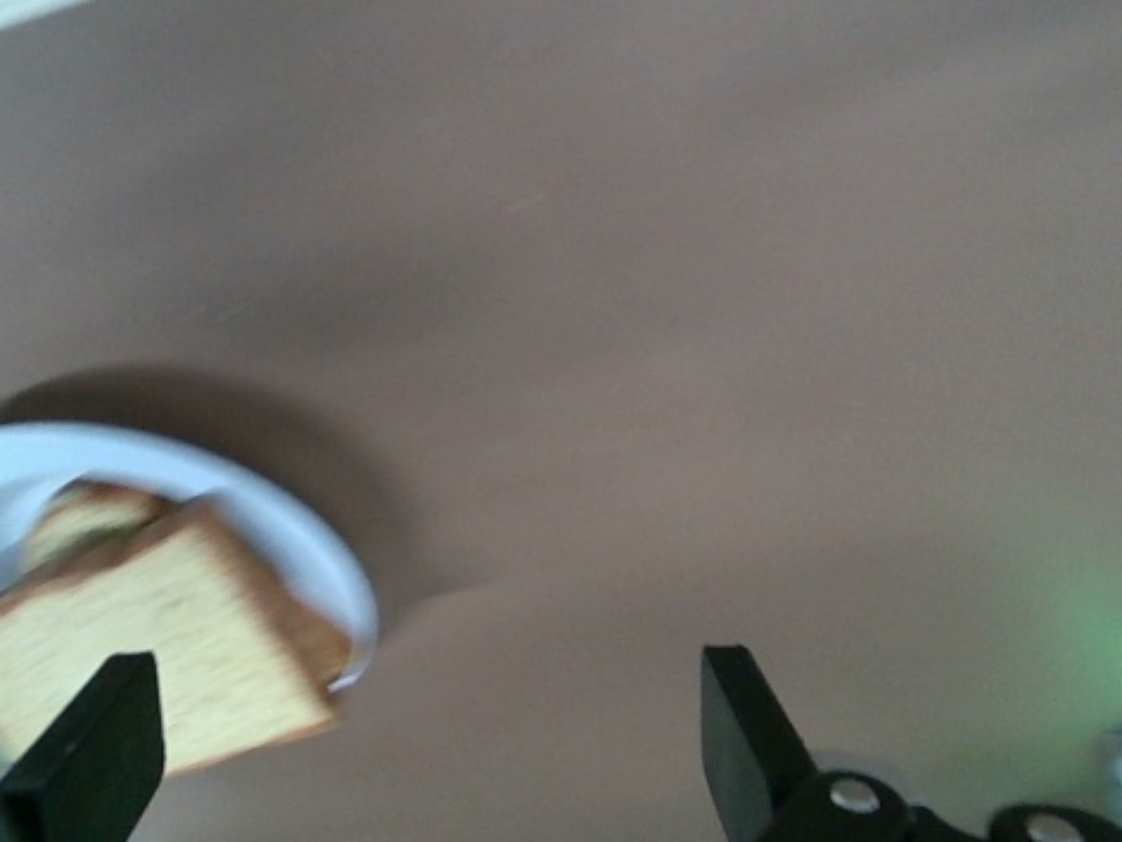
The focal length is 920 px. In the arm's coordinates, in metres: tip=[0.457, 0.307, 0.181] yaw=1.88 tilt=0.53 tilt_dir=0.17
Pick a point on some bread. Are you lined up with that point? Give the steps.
Bread: at (176, 587)
Spot straight below the gripper: (498, 184)
Gap right in the picture ≈ -0.128 m
Gap up in the picture ≈ -0.158 m
Picture right, in the arm's axes = (cos(yaw), sin(yaw)) = (cos(1.88), sin(1.88)) = (-0.304, 0.953)
Picture up, in the arm's axes = (-sin(yaw), cos(yaw)) = (-0.953, -0.304)
Move = gap right × picture right + gap up × picture up = -0.128 × (-0.304, 0.953) + (-0.158) × (-0.953, -0.304) = (0.189, -0.074) m
Target = tip + move = (0.457, 0.307) + (0.189, -0.074) = (0.646, 0.233) m
Length of the move = √(0.189² + (-0.074)²) = 0.203 m
Lined up (within 0.02 m)? 0.203 ≥ 0.02, so no
